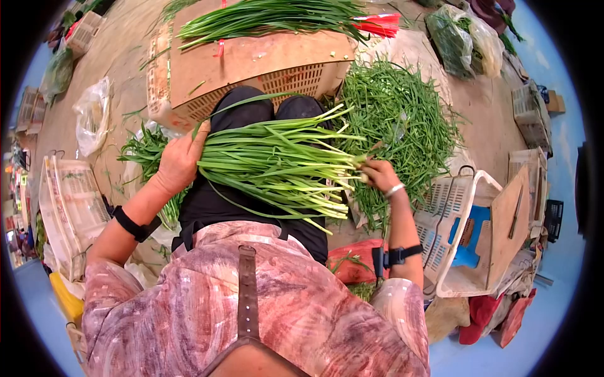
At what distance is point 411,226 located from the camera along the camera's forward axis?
1.171 ft

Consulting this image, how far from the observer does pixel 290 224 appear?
14.78 inches

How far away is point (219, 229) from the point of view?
0.321 metres

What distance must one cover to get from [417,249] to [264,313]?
0.339 m

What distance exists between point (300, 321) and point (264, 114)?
360 millimetres

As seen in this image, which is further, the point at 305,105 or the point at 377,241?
the point at 377,241

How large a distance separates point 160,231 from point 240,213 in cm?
60.9

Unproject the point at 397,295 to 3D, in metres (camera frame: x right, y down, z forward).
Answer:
(0.159, 0.166, 0.241)

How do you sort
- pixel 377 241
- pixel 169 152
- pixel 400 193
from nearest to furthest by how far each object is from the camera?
pixel 169 152 < pixel 400 193 < pixel 377 241

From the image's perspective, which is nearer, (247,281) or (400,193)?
(247,281)

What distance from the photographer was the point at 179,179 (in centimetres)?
29.3

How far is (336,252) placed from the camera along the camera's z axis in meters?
0.801

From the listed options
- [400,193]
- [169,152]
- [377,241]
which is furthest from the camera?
[377,241]

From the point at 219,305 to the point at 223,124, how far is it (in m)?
0.301

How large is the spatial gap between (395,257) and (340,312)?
8.59 inches

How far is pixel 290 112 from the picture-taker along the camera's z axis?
38.0 centimetres

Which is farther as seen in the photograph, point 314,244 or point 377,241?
point 377,241

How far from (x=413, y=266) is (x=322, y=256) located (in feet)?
0.657

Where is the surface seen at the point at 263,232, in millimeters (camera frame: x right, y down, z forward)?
(-58, 74, 329)

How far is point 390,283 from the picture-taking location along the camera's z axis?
0.905 feet

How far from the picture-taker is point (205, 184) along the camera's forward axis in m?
0.341

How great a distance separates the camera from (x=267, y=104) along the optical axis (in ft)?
1.196

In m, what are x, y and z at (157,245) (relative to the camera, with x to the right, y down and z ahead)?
(-0.722, 0.284, 0.776)
